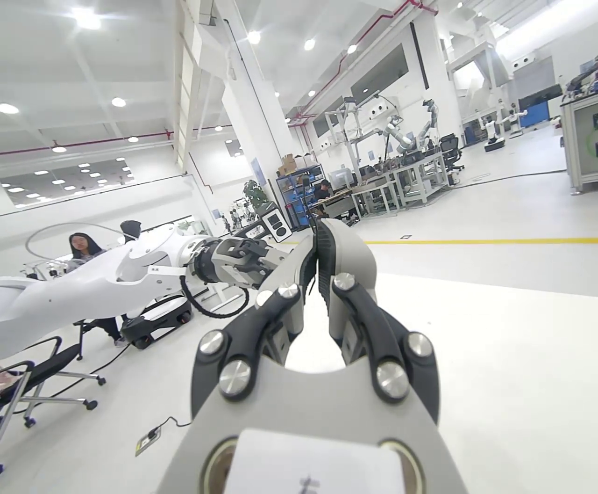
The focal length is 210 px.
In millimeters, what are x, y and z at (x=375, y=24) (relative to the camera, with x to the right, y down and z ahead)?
(1581, -5607, 5658)

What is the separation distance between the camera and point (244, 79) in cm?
437.9

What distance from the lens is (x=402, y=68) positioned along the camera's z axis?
6.070m

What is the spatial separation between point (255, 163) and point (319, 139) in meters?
2.899

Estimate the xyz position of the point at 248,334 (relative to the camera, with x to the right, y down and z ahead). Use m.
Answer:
(-0.023, 0.035, 0.071)

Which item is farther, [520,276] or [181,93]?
[181,93]

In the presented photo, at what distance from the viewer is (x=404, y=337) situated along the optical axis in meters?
0.070

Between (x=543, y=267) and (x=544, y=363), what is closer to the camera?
(x=544, y=363)

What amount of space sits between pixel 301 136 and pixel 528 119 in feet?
21.141

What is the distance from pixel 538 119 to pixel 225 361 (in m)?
8.590

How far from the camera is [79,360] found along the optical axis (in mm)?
2586

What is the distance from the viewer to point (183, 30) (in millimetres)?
4300

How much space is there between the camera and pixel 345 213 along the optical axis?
478.0 centimetres

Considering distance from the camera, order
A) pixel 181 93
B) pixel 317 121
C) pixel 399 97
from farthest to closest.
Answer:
pixel 317 121 > pixel 399 97 > pixel 181 93

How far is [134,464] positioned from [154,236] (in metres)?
1.632

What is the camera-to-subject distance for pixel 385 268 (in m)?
2.307

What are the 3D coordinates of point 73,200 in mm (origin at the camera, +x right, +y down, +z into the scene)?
(-6219, -778, 5318)

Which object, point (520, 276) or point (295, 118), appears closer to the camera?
point (520, 276)

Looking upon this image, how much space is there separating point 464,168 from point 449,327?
6.065 m

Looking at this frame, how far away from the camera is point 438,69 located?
564.5 cm

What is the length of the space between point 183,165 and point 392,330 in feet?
27.320

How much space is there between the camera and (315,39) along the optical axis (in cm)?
555.0

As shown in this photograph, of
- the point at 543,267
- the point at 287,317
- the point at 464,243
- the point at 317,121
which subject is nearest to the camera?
the point at 287,317
